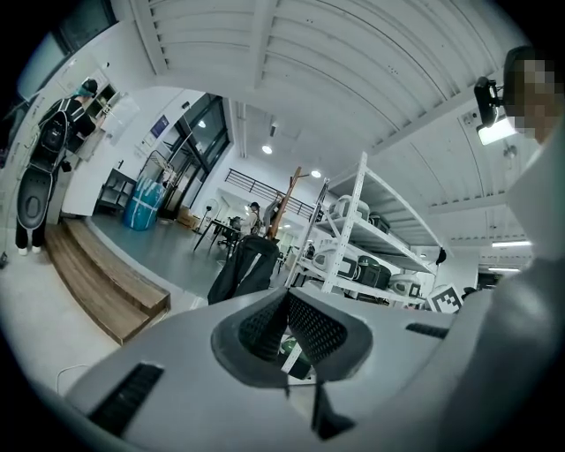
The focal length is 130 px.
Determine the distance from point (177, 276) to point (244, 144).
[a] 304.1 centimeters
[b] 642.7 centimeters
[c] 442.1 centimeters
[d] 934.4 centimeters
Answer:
b
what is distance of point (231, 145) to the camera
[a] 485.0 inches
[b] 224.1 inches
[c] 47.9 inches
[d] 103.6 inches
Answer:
b
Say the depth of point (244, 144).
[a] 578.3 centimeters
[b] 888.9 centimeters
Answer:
a
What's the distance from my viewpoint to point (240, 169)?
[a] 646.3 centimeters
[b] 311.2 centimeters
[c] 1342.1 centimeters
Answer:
a
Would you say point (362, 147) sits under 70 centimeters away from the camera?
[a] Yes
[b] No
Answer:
b
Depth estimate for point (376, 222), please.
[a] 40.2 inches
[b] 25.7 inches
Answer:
a
